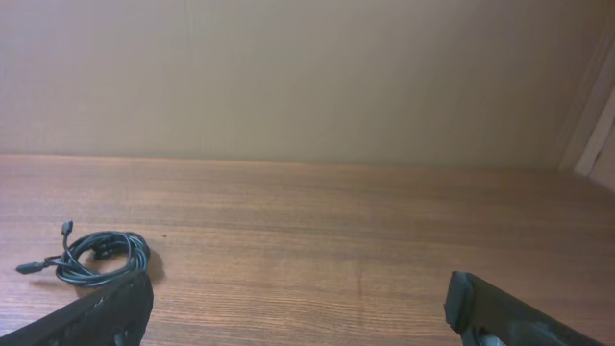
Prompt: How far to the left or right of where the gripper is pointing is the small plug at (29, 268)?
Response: 30.2 cm to the left

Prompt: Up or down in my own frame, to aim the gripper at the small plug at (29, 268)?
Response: down

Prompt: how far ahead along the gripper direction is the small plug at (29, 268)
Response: 18.9 cm

